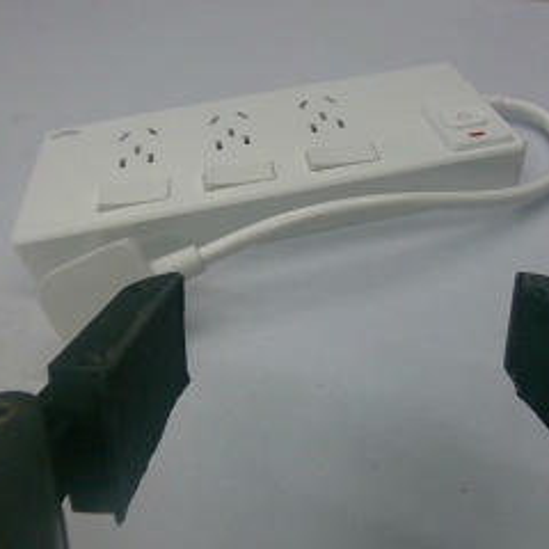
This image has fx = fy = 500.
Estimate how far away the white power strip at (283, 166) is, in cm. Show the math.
Real size ≈ 21.3 cm
Edge pixels: (16, 249), (488, 103)
Size in pixels = sqrt((488 - 16)^2 + (249 - 103)^2) = 494 px
Distance = focal length * real size / size in pixels = 500 * 21.3 / 494 = 21.6 cm
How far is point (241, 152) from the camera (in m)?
0.221
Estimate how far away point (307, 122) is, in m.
0.233
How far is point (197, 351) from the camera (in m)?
0.179
